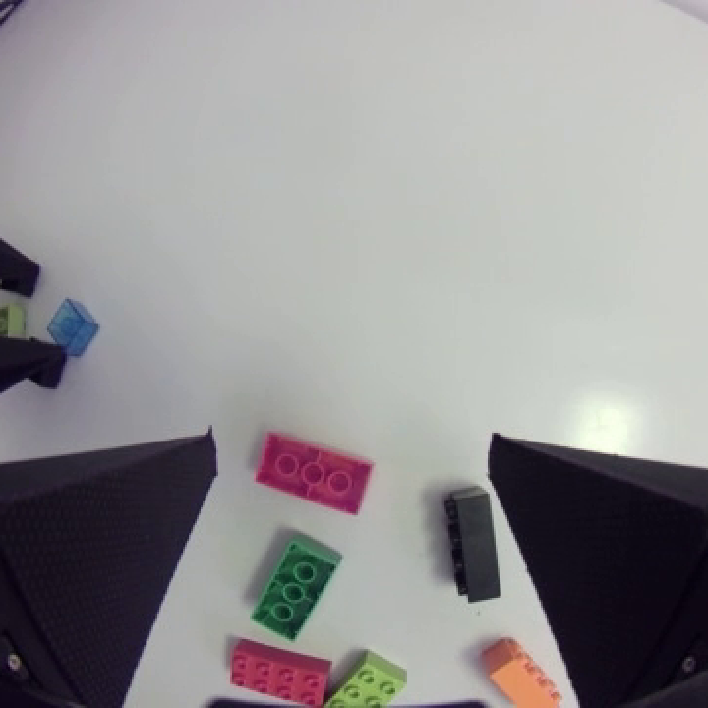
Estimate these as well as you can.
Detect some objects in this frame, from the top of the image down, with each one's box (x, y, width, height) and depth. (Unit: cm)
- blue toy brick: [47, 299, 51, 57], 28.8 cm
- red toy brick: [256, 433, 116, 82], 24.9 cm
- black toy brick: [444, 488, 58, 114], 22.2 cm
- lime green toy brick: [252, 535, 90, 104], 23.2 cm
- orange toy brick: [482, 637, 80, 71], 19.8 cm
- red toy brick: [230, 639, 100, 67], 22.2 cm
- lime green toy brick: [326, 651, 81, 57], 21.2 cm

